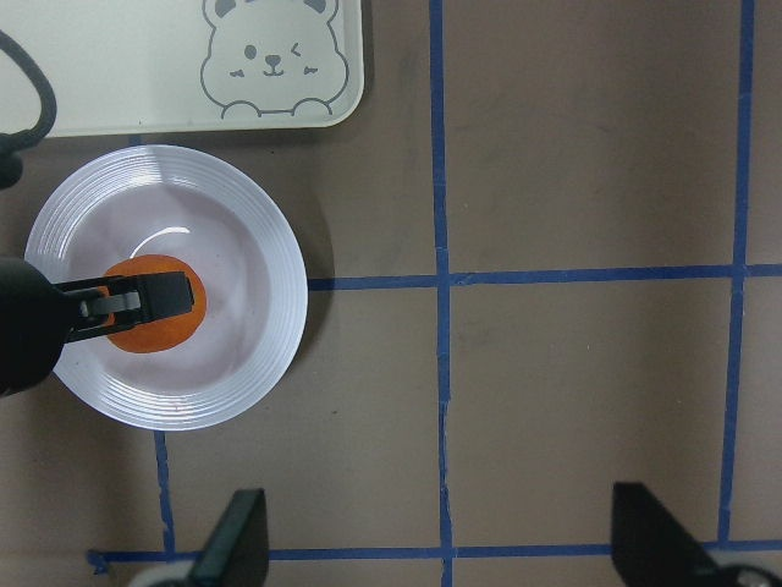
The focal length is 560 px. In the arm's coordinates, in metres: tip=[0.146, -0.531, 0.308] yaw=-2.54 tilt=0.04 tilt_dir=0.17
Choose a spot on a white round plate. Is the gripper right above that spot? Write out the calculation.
White round plate: pixel (177, 202)
Spot straight below the gripper: (423, 335)
Offset right in the picture ≈ -0.190 m
Offset up in the picture ≈ 0.110 m
Picture right, in the arm's axes = (cos(yaw), sin(yaw)) = (cos(-2.54), sin(-2.54)) = (-0.824, -0.566)
Picture up, in the arm's axes = (-sin(yaw), cos(yaw)) = (0.566, -0.824)
Move = offset right × picture right + offset up × picture up = -0.190 × (-0.824, -0.566) + 0.110 × (0.566, -0.824) = (0.219, 0.017) m
Goal = tip + move = (0.146, -0.531) + (0.219, 0.017) = (0.365, -0.514) m
Distance to move = √(0.219² + 0.017²) = 0.220 m
Lined up (within 0.02 m)? 0.220 ≥ 0.02, so no
